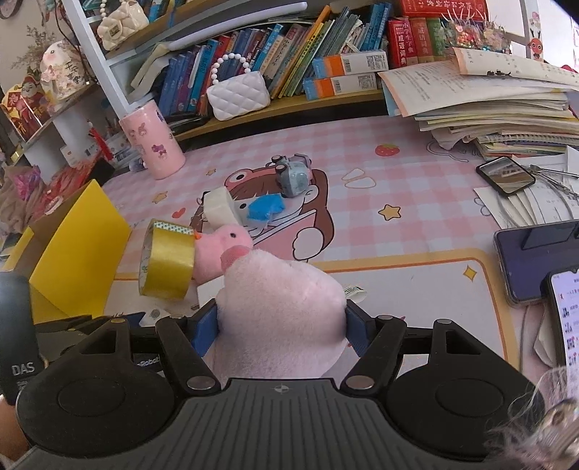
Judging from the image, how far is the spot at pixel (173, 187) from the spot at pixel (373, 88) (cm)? Around 43.9 centimetres.
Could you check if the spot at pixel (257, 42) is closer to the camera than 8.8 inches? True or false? False.
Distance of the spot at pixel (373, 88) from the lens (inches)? Around 17.8 inches.
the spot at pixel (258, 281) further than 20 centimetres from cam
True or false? False.
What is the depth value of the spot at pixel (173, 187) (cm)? Around 48.7 centimetres.
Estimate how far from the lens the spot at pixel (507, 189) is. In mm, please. Around 231 millimetres.
